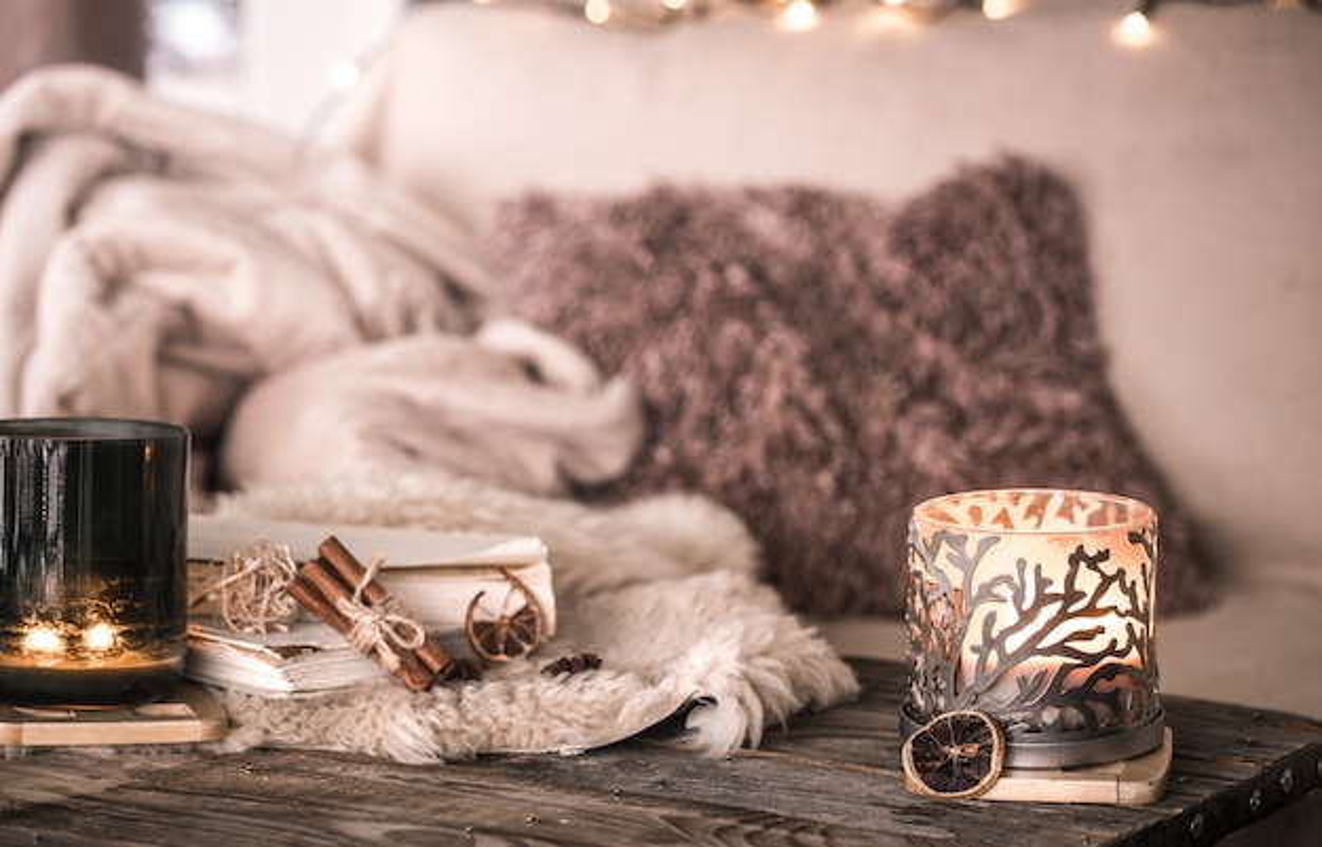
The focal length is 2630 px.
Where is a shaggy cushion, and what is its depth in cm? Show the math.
Location: (843, 355)
Edge pixels: (501, 273), (1160, 476)
Size in pixels = √((1160 - 501)² + (476 - 273)²) = 690 px
True size ≈ 44.3 cm
Depth = focal length × true size / size in pixels = 2630 × 44.3 / 690 = 168.9 cm
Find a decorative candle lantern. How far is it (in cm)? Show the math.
Location: (1037, 622)
Edge pixels: (959, 495), (1120, 759)
Size in pixels = √((1120 - 959)² + (759 - 495)²) = 309 px
True size ≈ 13.4 cm
Depth = focal length × true size / size in pixels = 2630 × 13.4 / 309 = 114.1 cm
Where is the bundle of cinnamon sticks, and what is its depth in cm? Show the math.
Location: (370, 617)
Edge pixels: (305, 562), (446, 679)
Size in pixels = √((446 - 305)² + (679 - 562)²) = 183 px
True size ≈ 8.5 cm
Depth = focal length × true size / size in pixels = 2630 × 8.5 / 183 = 122.2 cm
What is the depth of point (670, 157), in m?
1.855
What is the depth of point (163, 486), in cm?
119.0
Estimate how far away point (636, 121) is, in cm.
187.1
